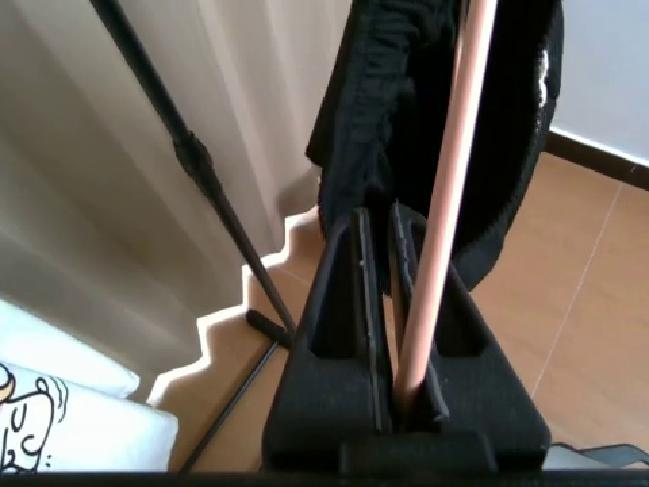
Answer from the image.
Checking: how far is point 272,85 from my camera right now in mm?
995mm
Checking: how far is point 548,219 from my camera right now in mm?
1325mm
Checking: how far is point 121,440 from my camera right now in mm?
676mm
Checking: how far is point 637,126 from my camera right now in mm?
1241mm
